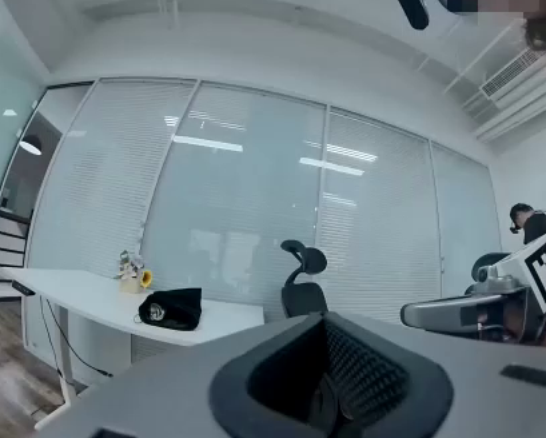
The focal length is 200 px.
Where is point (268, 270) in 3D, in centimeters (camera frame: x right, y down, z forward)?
(-2.9, 30.9, 120.8)

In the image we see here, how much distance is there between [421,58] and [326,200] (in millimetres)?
2276

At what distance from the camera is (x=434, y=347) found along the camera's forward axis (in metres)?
0.053

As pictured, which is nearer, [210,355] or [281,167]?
[210,355]

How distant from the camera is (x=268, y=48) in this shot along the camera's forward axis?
5.251ft

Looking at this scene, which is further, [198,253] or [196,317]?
[198,253]

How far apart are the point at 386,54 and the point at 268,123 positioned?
190.9cm

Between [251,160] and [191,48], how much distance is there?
54.89 inches

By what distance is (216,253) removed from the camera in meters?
1.221

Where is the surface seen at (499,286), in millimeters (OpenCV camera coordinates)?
(237, 80, 126)

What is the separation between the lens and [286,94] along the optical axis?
1.481m

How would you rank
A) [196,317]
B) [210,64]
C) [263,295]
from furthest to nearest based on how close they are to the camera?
[210,64] → [263,295] → [196,317]

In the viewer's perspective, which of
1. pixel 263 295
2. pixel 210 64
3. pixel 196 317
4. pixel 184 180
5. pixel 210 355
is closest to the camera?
pixel 210 355

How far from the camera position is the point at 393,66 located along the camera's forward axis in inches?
67.22

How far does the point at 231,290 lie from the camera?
1178mm

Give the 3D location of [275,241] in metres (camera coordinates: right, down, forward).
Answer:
(0.015, 0.136, 1.244)

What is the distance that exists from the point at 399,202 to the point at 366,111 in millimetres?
873

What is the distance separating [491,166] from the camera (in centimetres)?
151.9

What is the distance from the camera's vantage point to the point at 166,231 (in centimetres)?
122.8

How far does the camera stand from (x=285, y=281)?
3.917ft

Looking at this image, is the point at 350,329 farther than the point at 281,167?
No

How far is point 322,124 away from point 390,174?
681mm

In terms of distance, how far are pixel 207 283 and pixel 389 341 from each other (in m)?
1.240
